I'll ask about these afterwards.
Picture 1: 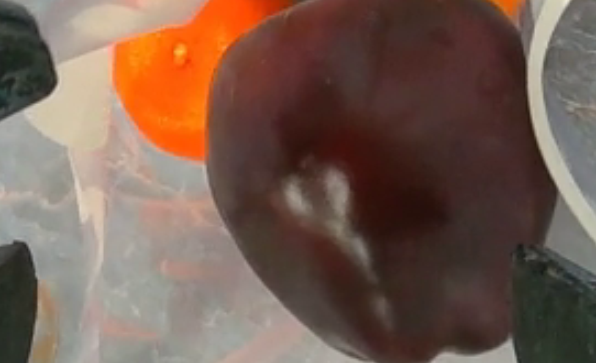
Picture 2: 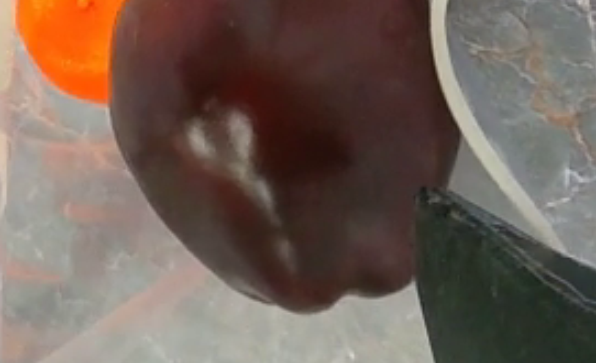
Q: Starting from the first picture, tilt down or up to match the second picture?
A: down
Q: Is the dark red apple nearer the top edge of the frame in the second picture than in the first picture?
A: yes
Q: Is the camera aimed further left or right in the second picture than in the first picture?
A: right
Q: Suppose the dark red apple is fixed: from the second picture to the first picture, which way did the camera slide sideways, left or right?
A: left
